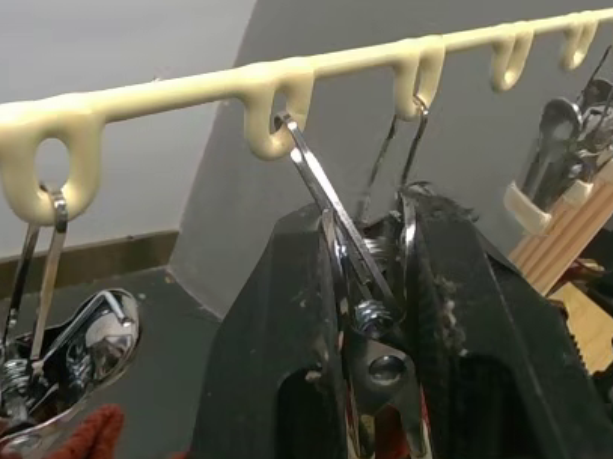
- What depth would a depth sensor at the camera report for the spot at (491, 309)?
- About 72 mm.
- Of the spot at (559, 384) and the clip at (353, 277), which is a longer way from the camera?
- the clip at (353, 277)
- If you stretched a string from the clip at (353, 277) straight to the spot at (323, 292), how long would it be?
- Approximately 16 mm.
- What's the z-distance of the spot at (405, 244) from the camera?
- 91 mm.
